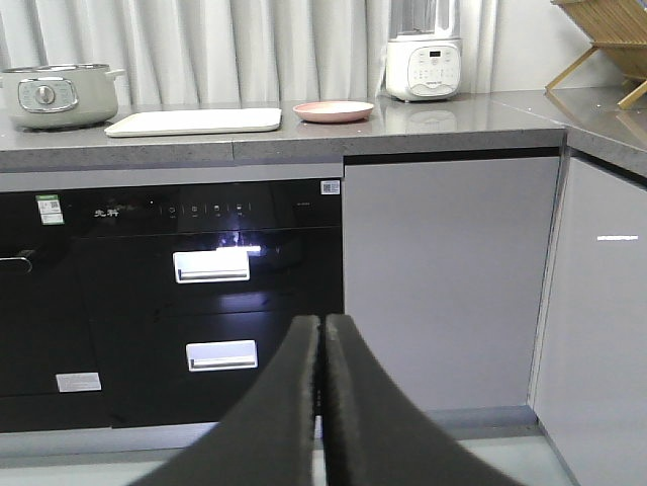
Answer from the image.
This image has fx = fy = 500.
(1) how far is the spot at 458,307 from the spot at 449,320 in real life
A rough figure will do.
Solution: The distance is about 4 centimetres.
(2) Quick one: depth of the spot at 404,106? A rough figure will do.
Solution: The depth is 138 centimetres.
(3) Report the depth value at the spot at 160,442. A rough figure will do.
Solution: 131 centimetres from the camera.
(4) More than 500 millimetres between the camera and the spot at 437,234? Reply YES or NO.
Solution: YES
